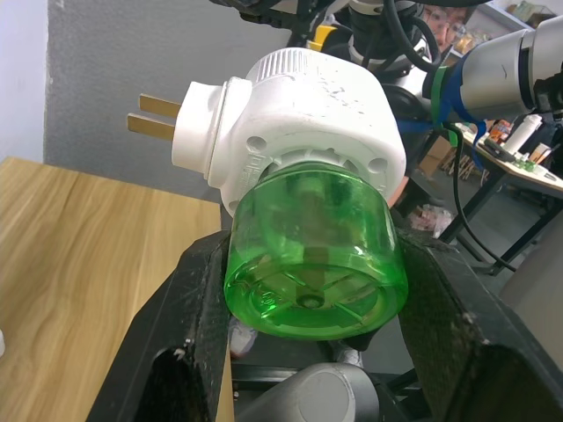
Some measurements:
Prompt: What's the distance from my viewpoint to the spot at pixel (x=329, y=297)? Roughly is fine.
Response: 8 centimetres

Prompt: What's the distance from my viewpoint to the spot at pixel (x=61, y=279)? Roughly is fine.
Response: 36 centimetres

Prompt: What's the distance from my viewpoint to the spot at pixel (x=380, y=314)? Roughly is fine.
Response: 8 centimetres

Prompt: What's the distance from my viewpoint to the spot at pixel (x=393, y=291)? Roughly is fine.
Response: 8 centimetres

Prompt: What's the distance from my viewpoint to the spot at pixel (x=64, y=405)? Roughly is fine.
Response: 28 centimetres

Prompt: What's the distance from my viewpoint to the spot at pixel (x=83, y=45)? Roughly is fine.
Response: 62 centimetres

